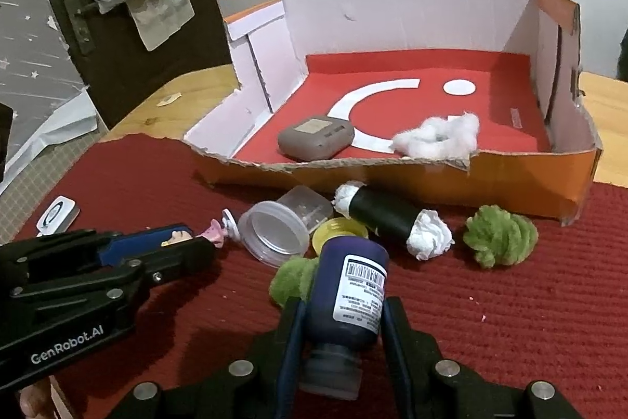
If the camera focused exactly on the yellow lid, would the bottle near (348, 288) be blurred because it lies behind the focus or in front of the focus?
in front of the focus
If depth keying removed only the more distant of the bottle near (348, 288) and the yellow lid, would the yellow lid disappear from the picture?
yes
